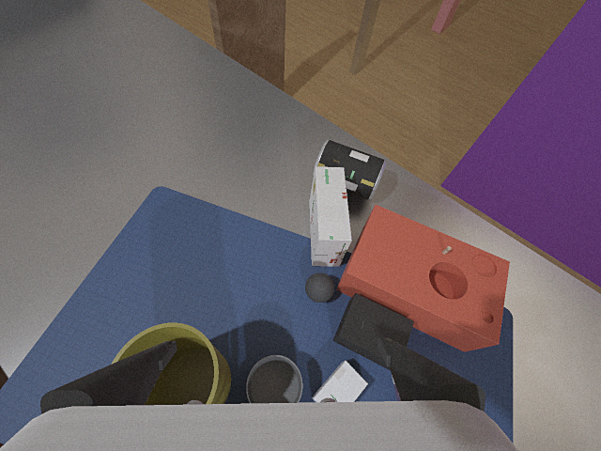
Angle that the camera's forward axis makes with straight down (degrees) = 29
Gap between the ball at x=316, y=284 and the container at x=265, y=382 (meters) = 0.086
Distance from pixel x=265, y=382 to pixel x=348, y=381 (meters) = 0.107
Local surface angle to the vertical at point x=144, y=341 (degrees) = 3
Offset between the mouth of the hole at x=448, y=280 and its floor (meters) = 0.039
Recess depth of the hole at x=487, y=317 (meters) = 0.004
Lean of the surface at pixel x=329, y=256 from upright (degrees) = 0
